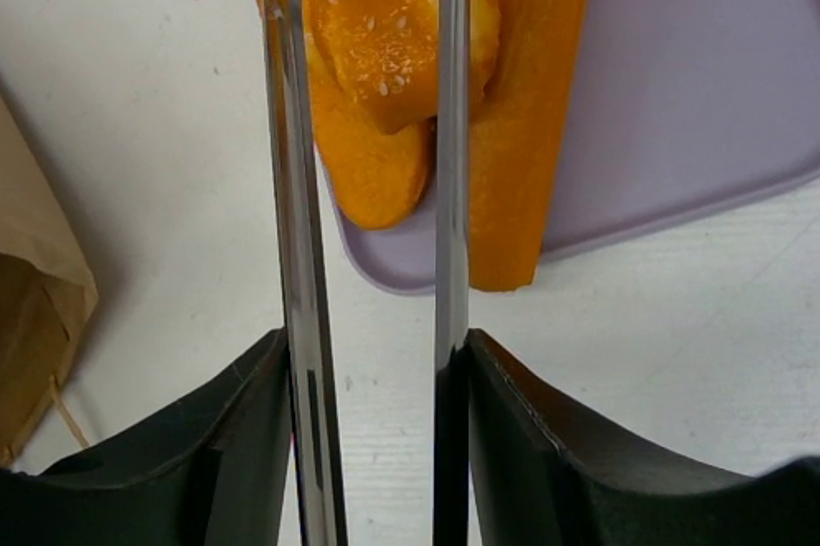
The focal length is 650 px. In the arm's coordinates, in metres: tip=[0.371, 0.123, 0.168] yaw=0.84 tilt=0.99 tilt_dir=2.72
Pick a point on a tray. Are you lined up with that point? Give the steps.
Tray: pixel (726, 86)
Going straight down, the gripper lands at: (526, 294)
Offset right in the picture ≈ 0.082 m
Offset up in the picture ≈ 0.084 m
Picture right, in the arm's axes = (cos(yaw), sin(yaw)) = (cos(0.84), sin(0.84)) = (0.667, 0.745)
Picture up, in the arm's axes = (-sin(yaw), cos(yaw)) = (-0.745, 0.667)
Move = offset right × picture right + offset up × picture up = 0.082 × (0.667, 0.745) + 0.084 × (-0.745, 0.667) = (-0.008, 0.117) m
Target = tip + move = (0.371, 0.123) + (-0.008, 0.117) = (0.363, 0.240) m
Distance to move = √((-0.008)² + 0.117²) = 0.117 m
Lined up (within 0.02 m)? 0.117 ≥ 0.02, so no
